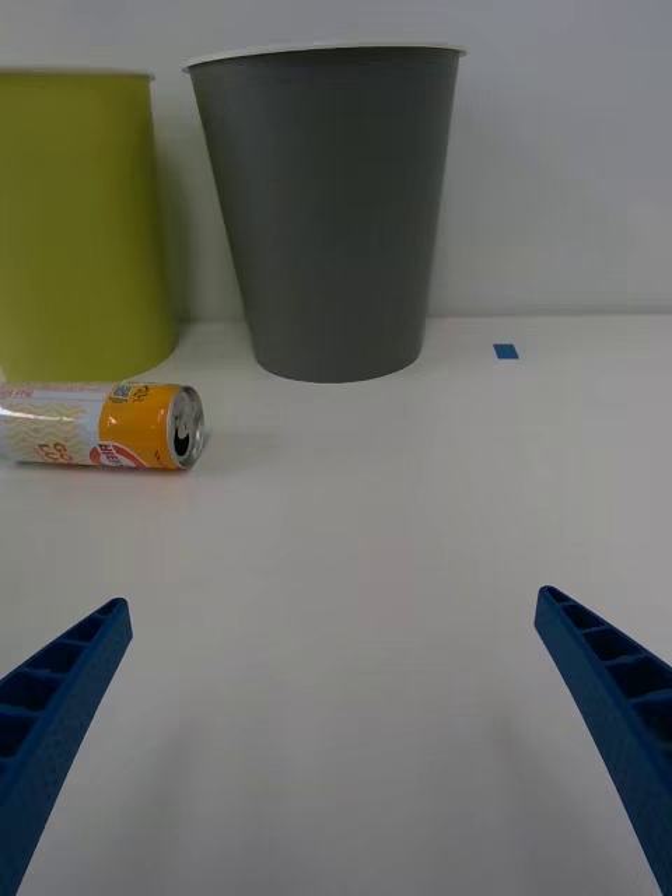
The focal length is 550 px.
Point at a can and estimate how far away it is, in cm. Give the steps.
Pixel: (90, 424)
Edge pixels: (99, 465), (103, 384)
Size in the image = sqrt((103 - 99)^2 + (465 - 384)^2) = 81 px
Actual size ≈ 5.1 cm
Distance = focal length * actual size / size in the image = 550 * 5.1 / 81 = 34.6 cm
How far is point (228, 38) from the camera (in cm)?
47.0
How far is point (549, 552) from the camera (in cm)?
27.4
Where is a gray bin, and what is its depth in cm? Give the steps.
Pixel: (329, 198)
Edge pixels: (325, 49), (338, 381)
Size in the image = sqrt((338 - 325)^2 + (381 - 49)^2) = 332 px
Actual size ≈ 22.5 cm
Distance = focal length * actual size / size in the image = 550 * 22.5 / 332 = 37.3 cm
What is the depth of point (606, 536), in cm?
28.2
